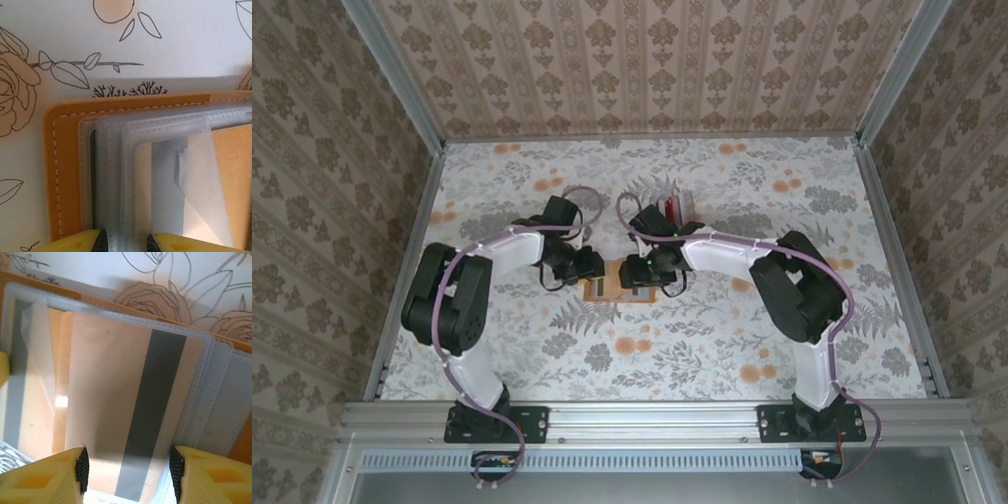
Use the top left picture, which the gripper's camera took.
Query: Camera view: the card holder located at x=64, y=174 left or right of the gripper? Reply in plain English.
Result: Relative to my fingers, the card holder located at x=64, y=174 is on my left.
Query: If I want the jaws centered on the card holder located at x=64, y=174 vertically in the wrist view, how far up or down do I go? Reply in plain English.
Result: In the gripper's frame, the card holder located at x=64, y=174 sits relative to its pointing line, up or down, at 2.4 centimetres up.
